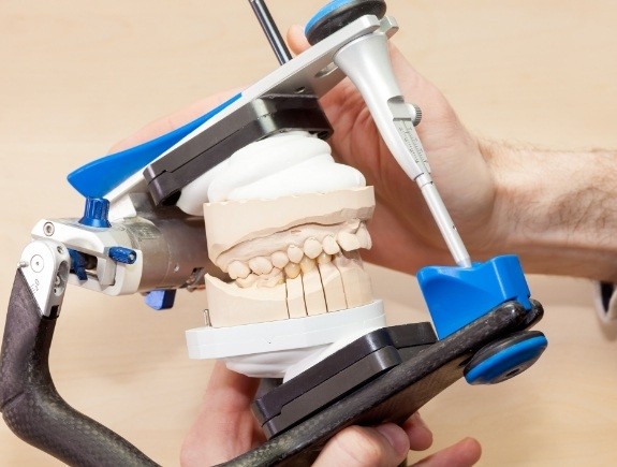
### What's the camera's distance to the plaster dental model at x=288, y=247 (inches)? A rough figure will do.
roughly 20 inches

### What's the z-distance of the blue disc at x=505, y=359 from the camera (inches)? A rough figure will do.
roughly 18 inches

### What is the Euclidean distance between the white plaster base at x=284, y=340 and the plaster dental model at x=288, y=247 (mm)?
roughly 36 millimeters

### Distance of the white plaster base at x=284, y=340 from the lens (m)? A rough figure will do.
roughly 0.50 meters

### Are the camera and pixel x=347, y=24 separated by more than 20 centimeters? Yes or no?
yes

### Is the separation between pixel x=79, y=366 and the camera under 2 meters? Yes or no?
yes

